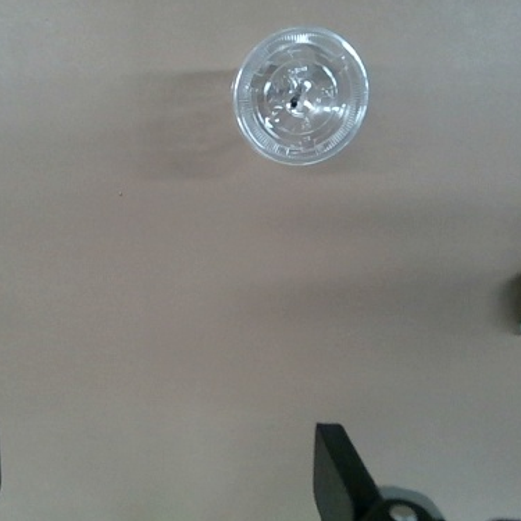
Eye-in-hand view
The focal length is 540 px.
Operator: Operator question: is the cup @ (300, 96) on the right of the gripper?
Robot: yes
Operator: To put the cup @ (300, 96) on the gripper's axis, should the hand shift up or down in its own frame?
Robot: Up.
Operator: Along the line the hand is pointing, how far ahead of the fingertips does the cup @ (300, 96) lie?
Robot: Approximately 9.7 in.
